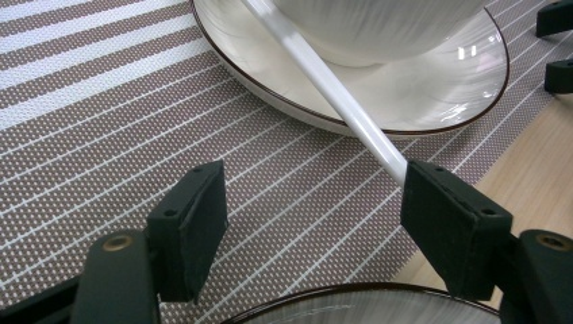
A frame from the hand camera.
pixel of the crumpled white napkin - No crumpled white napkin in this image.
